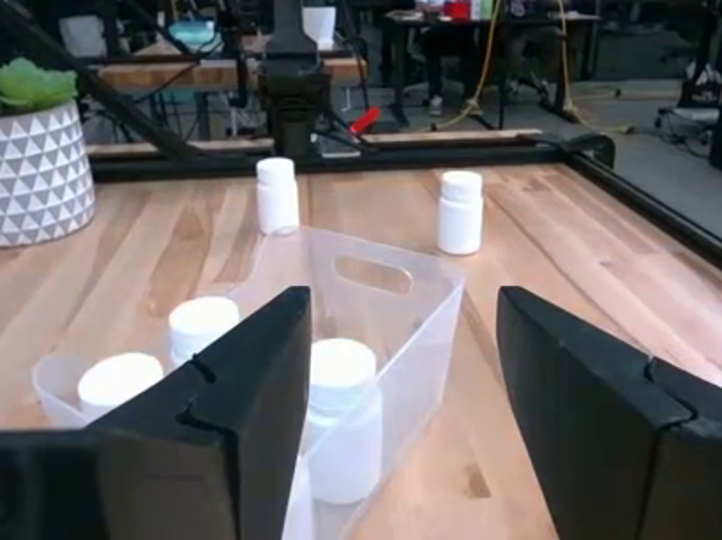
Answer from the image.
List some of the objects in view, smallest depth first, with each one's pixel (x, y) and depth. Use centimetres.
white plastic bottle: [343, 436], 23.5 cm
white plastic bottle: [110, 383], 25.0 cm
white plastic bottle: [195, 325], 29.1 cm
clear plastic bin: [405, 306], 35.7 cm
white plastic bottle: [461, 203], 51.2 cm
white plastic bottle: [278, 189], 55.5 cm
wooden desk: [154, 75], 160.9 cm

